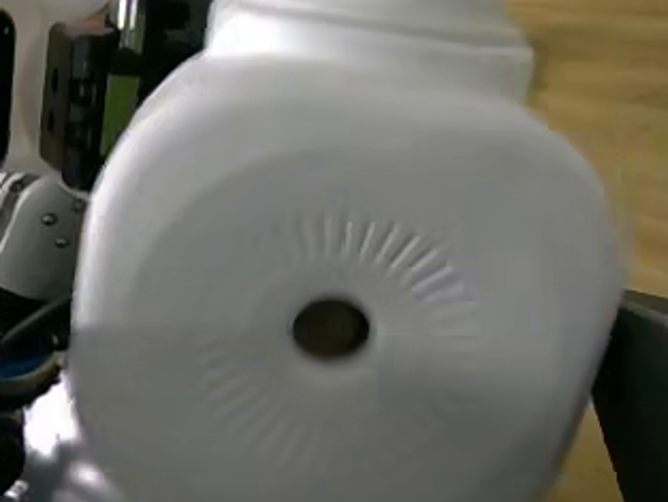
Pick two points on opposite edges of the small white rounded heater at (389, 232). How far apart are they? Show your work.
Real size ≈ 5.2 cm
Edges: (119, 147), (615, 303)
Apparent size = sqrt((615 - 119)^2 + (303 - 147)^2) = 520 px
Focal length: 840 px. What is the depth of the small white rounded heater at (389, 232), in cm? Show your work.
Depth = focal length * real size / apparent size = 840 * 5.2 / 520 = 8.4 cm
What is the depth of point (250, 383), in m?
0.087
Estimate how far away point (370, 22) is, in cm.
8.1
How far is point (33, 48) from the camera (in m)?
0.182
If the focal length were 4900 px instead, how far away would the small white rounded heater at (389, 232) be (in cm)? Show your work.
Depth = focal length * real size / apparent size = 4900 * 5.2 / 520 = 49.0 cm
